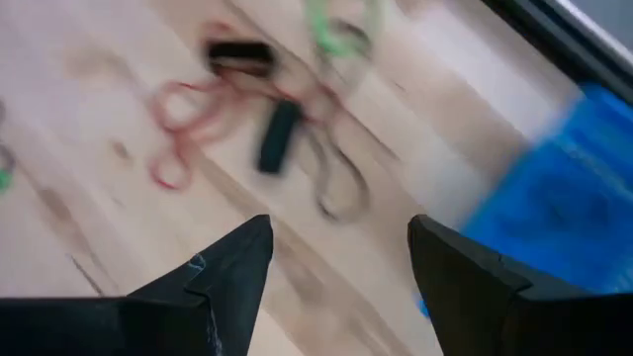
how far the blue basket @ (555,218) from gripper fingers
(in millimeters) 187mm.
